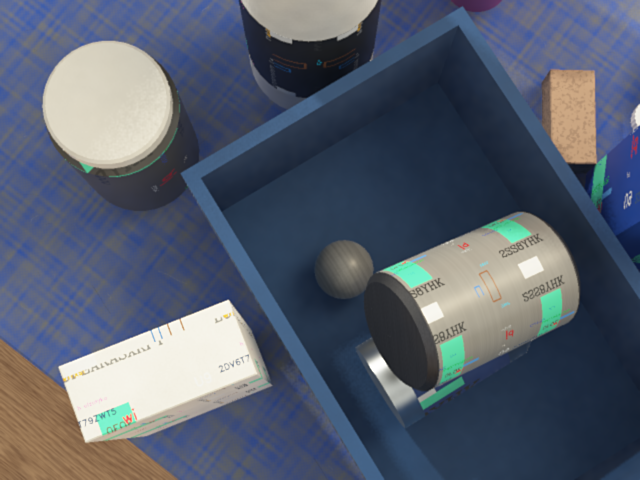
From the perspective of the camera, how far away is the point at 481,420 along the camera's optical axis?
0.75 meters

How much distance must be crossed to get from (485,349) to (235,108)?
274 millimetres

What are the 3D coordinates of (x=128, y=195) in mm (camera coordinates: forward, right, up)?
(716, -124, 29)

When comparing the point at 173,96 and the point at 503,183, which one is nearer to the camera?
the point at 173,96

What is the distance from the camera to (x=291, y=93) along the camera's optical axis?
74.3 centimetres

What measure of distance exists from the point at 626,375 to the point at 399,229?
7.27 inches

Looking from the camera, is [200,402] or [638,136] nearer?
[200,402]

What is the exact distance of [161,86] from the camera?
647 millimetres

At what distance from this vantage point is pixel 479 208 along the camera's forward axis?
77.3cm

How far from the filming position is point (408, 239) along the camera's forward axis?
77.0 centimetres

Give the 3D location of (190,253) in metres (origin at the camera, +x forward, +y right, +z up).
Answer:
(0.771, -0.091, -0.009)

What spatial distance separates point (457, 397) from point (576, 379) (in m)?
0.08

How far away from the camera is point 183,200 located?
2.548 feet

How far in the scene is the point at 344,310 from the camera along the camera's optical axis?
76.2 cm

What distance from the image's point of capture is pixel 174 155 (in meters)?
0.69

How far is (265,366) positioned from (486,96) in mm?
236

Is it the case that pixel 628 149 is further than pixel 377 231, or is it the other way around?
pixel 377 231
